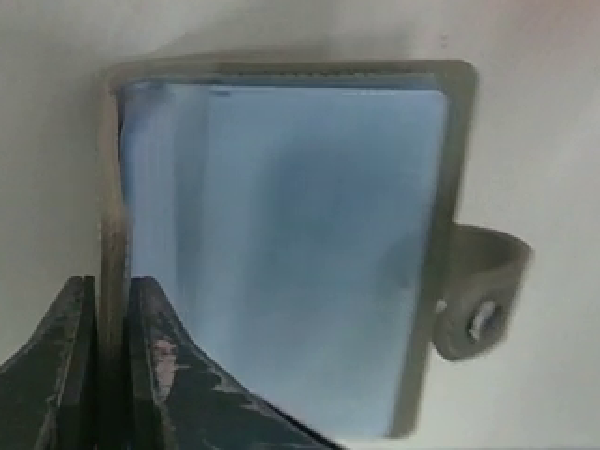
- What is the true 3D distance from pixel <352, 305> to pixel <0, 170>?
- 3.4 inches
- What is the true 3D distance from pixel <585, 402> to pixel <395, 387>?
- 6.6 inches
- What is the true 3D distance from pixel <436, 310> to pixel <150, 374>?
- 4.8 inches
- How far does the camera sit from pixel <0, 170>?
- 6.3 inches
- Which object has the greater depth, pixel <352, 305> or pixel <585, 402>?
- Pixel <585, 402>
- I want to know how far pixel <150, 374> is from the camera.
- 3.7 inches
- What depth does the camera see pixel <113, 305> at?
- 5.5 inches
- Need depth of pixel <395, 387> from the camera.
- 8.3 inches
